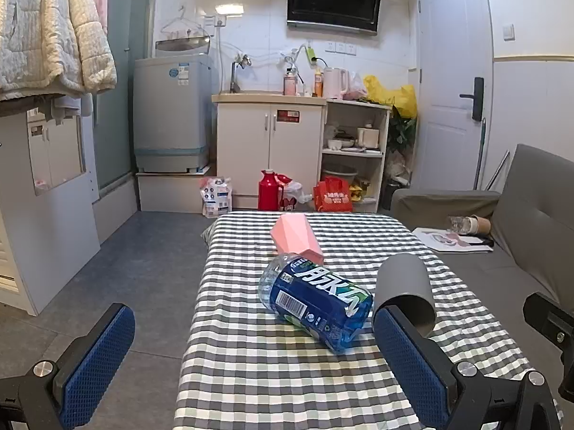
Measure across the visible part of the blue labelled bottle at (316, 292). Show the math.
Real span ≈ 6.4 cm
Edges: (296, 325), (330, 271)
Apparent span = √((330 - 296)² + (325 - 271)²) = 64 px
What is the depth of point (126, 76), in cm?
165.5
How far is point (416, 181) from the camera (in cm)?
200.8
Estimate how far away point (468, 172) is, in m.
1.33
